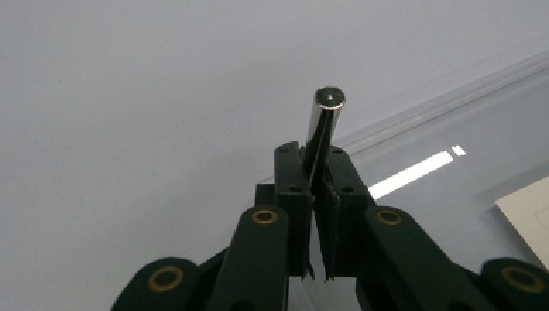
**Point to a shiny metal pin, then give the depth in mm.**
(325, 115), 74 mm

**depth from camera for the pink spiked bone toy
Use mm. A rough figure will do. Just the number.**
Pink spiked bone toy not visible.

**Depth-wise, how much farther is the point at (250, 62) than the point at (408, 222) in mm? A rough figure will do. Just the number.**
96

